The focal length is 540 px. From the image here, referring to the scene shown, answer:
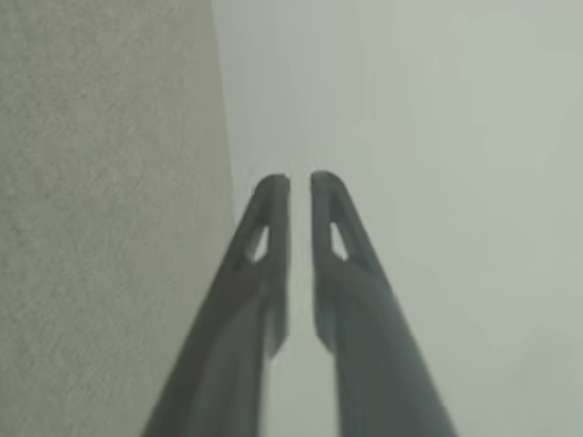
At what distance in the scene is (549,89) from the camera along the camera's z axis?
2.028 feet

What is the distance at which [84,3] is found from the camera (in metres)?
0.19

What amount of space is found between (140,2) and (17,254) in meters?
0.12

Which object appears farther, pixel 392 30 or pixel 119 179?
pixel 392 30

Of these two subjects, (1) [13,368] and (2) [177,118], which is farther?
(2) [177,118]

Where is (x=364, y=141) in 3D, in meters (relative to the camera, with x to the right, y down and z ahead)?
(0.096, -0.103, 0.709)

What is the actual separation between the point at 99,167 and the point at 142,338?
98 mm

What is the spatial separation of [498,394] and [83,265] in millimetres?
959

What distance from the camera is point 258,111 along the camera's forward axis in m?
0.70

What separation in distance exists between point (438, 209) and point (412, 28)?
28.0 centimetres

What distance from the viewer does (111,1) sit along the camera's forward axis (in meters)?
0.21

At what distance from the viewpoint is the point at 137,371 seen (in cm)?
27.8

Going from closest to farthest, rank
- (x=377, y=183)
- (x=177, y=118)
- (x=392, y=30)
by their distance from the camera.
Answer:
(x=177, y=118) < (x=392, y=30) < (x=377, y=183)

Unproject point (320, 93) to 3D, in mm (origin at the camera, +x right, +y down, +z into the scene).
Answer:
(36, -159, 670)

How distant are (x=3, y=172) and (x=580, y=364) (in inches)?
37.91

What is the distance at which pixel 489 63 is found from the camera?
0.61m

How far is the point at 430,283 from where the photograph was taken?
872mm

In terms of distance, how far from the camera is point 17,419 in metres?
0.19

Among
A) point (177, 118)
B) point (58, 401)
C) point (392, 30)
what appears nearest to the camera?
point (58, 401)

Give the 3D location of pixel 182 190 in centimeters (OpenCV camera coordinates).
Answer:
(-6.2, -1.6, 31.2)

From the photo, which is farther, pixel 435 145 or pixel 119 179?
pixel 435 145

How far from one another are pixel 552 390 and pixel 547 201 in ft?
1.33

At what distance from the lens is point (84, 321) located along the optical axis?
0.731 ft
